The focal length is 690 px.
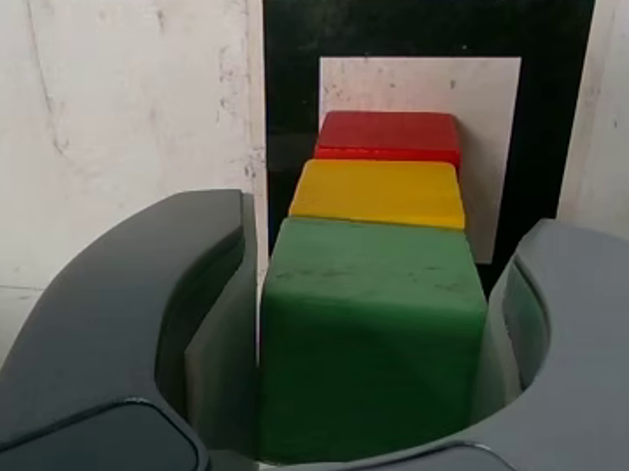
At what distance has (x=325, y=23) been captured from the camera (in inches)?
8.68

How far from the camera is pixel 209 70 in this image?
23.0 cm

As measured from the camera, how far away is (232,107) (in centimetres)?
23.4

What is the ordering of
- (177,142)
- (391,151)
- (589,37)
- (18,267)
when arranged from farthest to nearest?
1. (18,267)
2. (177,142)
3. (589,37)
4. (391,151)

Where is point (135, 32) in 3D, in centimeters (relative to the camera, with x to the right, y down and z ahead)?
(-5.9, -6.7, 22.6)

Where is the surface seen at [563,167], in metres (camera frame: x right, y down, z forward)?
(0.079, -0.021, 0.233)

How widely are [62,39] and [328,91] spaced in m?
0.092

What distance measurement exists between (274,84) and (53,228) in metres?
0.104

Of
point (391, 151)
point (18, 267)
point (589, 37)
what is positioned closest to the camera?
point (391, 151)

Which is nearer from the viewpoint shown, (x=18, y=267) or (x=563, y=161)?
(x=563, y=161)

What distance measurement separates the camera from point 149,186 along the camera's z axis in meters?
0.248

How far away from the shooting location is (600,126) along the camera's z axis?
227 mm

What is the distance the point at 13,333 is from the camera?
28.2cm

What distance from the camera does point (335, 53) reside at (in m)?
0.224

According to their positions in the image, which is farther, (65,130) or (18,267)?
(18,267)

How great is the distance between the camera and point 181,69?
0.754ft

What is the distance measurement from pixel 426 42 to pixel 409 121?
0.080 ft

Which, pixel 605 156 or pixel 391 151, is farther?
pixel 605 156

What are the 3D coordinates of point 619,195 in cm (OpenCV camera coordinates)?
(9.8, -1.2, 23.5)

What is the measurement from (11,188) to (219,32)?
102mm

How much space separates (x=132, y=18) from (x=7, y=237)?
10.3cm

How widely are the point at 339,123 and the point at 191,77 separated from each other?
5.3 cm

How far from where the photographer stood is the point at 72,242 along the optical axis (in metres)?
0.261
